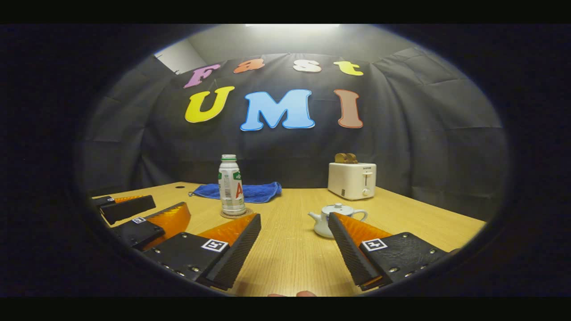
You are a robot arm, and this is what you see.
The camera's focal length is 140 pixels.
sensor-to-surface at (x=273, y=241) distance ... 22.4 centimeters
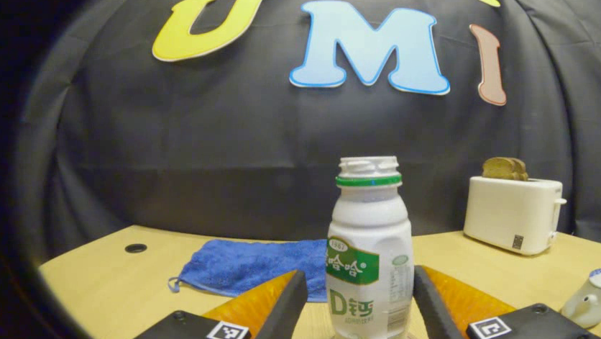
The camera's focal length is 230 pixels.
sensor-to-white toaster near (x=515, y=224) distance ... 29.0 centimeters
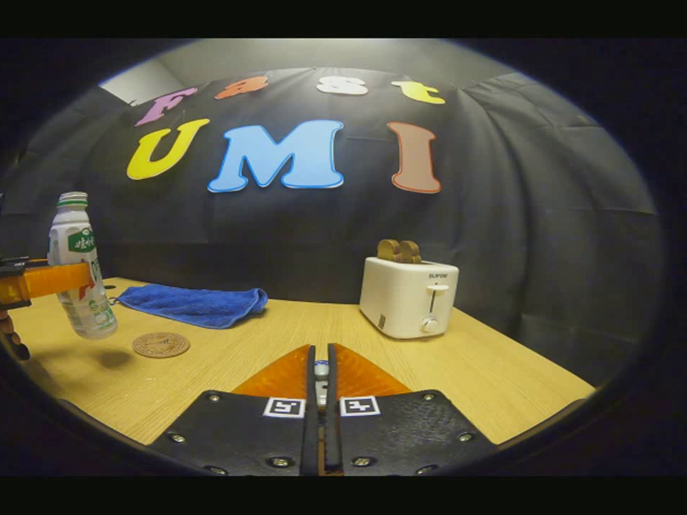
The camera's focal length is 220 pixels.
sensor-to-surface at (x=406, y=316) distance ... 35.9 centimeters
